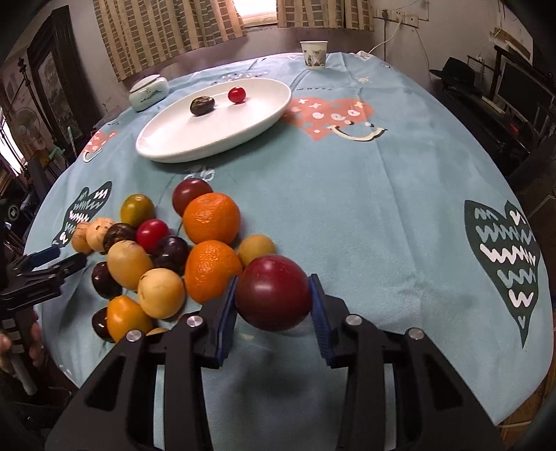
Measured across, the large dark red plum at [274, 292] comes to 3.6 cm.
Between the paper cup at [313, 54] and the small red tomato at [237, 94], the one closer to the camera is the small red tomato.
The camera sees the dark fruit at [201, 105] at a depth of 31.4 cm.
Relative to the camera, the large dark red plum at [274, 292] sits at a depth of 9.0 cm.
